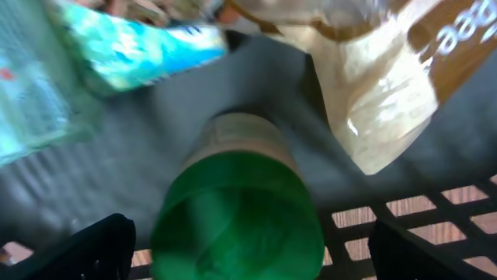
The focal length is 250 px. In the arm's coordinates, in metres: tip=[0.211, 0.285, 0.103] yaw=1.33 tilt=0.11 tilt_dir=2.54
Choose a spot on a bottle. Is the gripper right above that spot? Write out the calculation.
Bottle: pixel (237, 226)
Going straight down, the gripper lands at: (247, 230)
Error right in the picture ≈ -0.004 m
Error up in the picture ≈ 0.011 m
Picture right, in the arm's axes = (cos(yaw), sin(yaw)) = (cos(1.33), sin(1.33)) = (0.238, 0.971)
Picture up, in the arm's axes = (-sin(yaw), cos(yaw)) = (-0.971, 0.238)
Move = error right × picture right + error up × picture up = -0.004 × (0.238, 0.971) + 0.011 × (-0.971, 0.238) = (-0.012, -0.001) m
Goal = tip + move = (0.211, 0.285) + (-0.012, -0.001) = (0.199, 0.284) m
Distance to move = √((-0.012)² + (-0.001)²) = 0.012 m
Lined up (within 0.02 m)? 0.012 < 0.02, so yes
